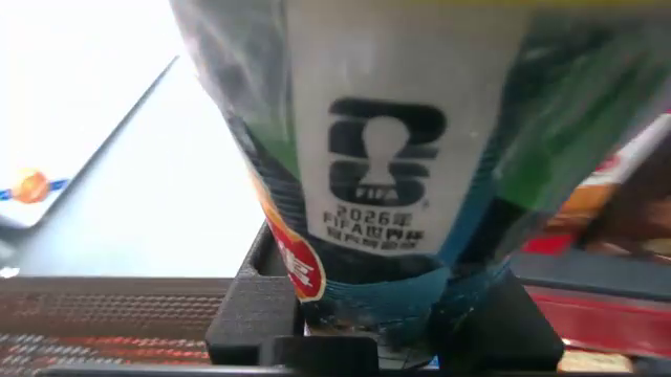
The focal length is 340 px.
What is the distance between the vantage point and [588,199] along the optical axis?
0.633 ft

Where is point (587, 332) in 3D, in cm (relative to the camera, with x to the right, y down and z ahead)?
(17.6, 9.6, 23.6)

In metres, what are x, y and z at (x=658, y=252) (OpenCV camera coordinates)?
(0.210, 0.038, 0.220)

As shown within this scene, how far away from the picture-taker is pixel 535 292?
237mm

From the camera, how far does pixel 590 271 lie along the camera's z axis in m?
0.234

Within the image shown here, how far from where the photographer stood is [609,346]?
0.237m

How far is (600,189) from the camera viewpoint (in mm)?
186

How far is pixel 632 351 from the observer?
0.234 metres

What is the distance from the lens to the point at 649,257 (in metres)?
0.226

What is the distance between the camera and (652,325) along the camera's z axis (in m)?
0.221

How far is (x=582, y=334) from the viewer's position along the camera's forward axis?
0.238 meters
